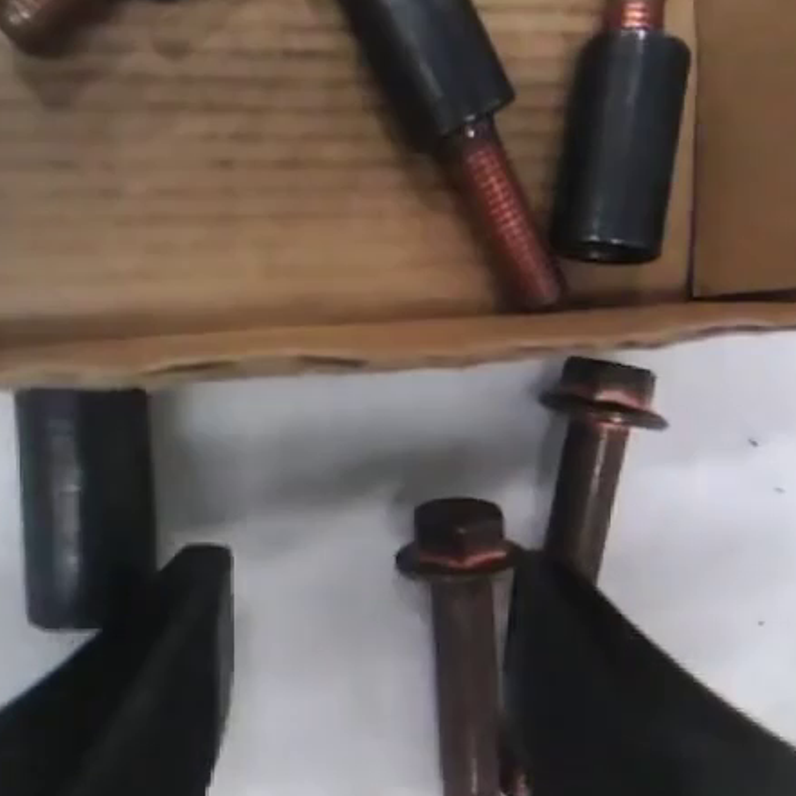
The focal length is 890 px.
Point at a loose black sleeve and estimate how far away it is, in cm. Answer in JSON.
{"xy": [83, 503], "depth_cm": 12.0}
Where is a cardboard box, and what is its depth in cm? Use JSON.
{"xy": [328, 341], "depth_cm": 11.5}
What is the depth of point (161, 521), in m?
0.137
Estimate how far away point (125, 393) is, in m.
0.122
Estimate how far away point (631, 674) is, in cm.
8.5
